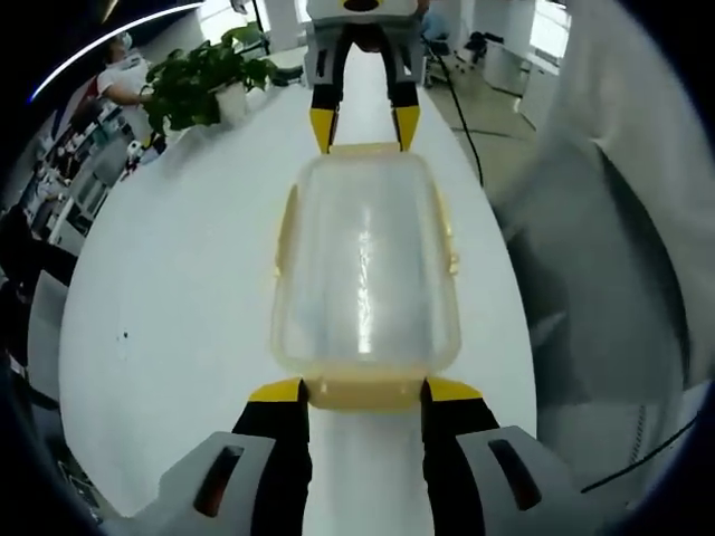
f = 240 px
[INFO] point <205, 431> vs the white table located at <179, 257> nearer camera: point <205, 431>
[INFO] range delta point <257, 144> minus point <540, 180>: 18 centimetres
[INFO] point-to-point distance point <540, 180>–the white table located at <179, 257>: 54 centimetres
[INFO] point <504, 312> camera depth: 23 centimetres
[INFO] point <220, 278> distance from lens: 27 centimetres
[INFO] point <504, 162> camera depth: 149 centimetres
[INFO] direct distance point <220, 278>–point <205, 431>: 20 centimetres
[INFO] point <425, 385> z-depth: 10 centimetres
